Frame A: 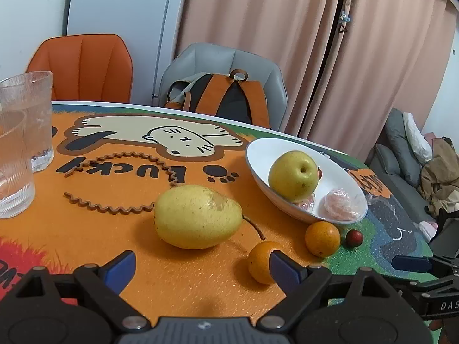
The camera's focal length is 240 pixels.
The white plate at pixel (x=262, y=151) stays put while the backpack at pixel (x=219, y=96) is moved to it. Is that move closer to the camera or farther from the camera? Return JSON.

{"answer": "closer"}

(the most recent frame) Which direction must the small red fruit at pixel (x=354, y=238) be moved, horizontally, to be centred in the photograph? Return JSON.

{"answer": "left"}

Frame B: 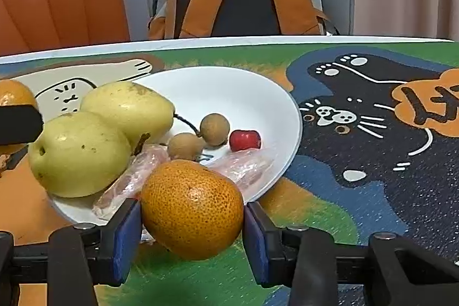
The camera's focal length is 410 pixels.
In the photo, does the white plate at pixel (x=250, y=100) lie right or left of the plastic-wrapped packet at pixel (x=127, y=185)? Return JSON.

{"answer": "right"}

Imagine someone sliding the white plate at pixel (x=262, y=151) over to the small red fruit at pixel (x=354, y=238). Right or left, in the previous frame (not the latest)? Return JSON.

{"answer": "right"}

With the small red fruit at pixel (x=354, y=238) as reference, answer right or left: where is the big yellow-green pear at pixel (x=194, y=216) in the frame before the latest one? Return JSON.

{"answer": "left"}

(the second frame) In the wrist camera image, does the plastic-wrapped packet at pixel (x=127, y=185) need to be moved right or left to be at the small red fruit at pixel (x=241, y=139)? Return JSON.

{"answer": "right"}

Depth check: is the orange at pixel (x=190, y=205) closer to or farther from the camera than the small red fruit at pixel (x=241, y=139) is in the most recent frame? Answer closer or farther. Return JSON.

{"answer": "closer"}

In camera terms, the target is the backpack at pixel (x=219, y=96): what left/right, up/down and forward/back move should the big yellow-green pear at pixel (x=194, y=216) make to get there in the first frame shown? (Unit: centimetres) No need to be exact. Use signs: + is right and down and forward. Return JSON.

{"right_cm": 6, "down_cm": -35, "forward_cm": 54}

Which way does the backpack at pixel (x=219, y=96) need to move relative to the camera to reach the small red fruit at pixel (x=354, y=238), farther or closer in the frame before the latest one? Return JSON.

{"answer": "closer"}

